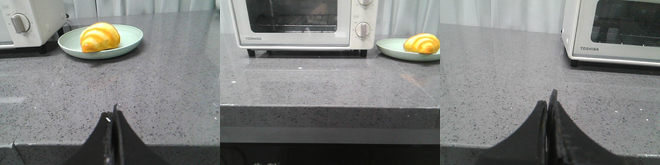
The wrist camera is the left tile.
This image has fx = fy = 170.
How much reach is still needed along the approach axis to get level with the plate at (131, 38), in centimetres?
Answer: About 32.9 centimetres.
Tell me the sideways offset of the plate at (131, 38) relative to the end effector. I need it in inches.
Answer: 1.9 inches to the right or so.
